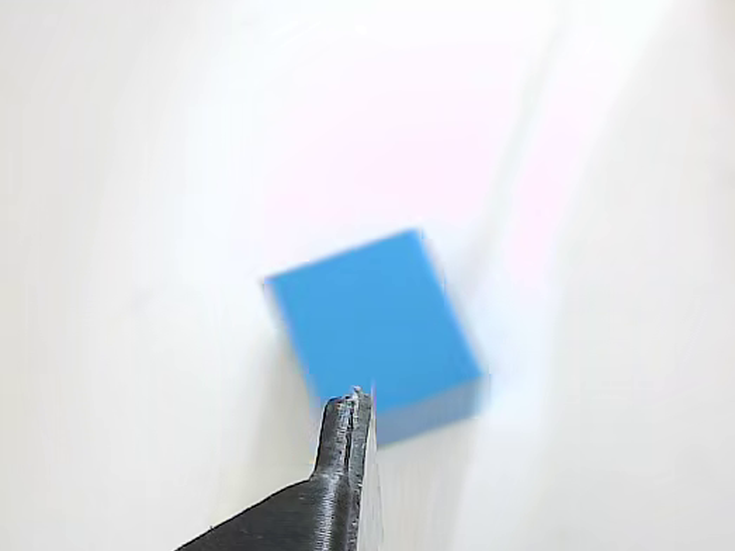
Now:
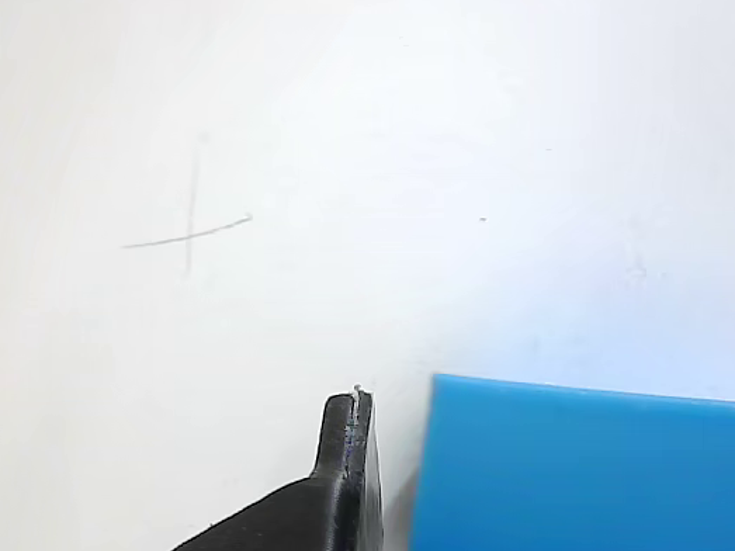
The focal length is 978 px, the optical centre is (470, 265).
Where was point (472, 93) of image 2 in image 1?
[237, 205]
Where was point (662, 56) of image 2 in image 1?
[311, 165]
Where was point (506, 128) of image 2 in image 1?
[255, 215]
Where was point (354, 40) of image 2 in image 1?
[181, 198]
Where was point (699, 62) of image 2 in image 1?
[327, 162]
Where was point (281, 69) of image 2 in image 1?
[154, 219]
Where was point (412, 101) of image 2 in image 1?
[213, 216]
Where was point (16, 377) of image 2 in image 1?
[71, 387]
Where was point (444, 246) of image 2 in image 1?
[243, 269]
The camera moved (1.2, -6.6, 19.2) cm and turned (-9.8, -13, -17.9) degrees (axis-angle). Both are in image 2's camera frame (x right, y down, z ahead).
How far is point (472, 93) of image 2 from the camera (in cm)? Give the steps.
Match in image 1: (237, 205)
Lens distortion: too large to triangulate
Depth by eye ≈ 15.3 cm
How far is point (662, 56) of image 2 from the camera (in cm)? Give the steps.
Match in image 1: (311, 165)
Lens distortion: too large to triangulate
Depth by eye ≈ 15.2 cm
